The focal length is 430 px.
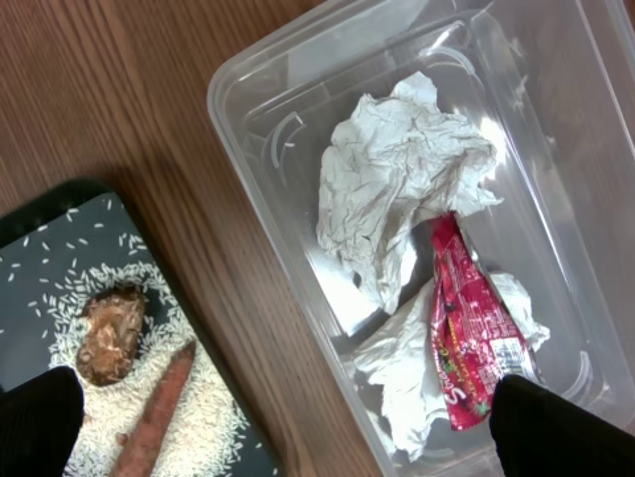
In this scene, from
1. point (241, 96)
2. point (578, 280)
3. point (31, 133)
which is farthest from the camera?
point (578, 280)

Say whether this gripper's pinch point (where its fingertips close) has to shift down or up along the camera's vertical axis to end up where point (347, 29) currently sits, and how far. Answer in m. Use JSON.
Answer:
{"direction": "up", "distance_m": 0.137}

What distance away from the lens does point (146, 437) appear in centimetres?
28.0

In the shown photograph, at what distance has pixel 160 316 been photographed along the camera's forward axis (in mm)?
294

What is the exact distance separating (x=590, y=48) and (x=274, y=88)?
165mm

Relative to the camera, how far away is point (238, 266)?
30.0 centimetres

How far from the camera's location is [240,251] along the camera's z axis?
29.9cm

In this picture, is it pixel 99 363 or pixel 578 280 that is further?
pixel 578 280

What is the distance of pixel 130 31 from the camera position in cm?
27.4

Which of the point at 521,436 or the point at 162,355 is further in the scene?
the point at 162,355

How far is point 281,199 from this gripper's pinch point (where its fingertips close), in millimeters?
210

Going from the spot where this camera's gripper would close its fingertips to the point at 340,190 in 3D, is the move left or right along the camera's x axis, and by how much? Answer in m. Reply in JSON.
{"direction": "right", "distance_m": 0.022}

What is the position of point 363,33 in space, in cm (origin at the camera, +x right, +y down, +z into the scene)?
(2.4, -11.1, 23.5)

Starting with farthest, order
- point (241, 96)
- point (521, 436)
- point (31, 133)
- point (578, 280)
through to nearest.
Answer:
point (578, 280), point (31, 133), point (241, 96), point (521, 436)

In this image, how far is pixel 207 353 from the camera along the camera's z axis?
29.8 cm

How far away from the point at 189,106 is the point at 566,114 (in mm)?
244

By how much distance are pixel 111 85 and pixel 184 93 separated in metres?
0.048

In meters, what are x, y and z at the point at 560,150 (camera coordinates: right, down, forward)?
(0.164, -0.060, 0.302)

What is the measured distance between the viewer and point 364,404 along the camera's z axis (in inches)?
12.34

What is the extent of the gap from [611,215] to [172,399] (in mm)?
313

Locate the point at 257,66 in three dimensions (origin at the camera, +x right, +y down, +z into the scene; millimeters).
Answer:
(-28, -78, 195)

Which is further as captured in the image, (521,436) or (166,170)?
(166,170)

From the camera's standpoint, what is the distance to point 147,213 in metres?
0.289

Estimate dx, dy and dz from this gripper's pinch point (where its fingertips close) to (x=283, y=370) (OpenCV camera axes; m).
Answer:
(-0.018, 0.062, 0.218)

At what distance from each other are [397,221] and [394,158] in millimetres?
42

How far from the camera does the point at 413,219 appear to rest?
284 mm

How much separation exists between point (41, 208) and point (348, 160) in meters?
0.198
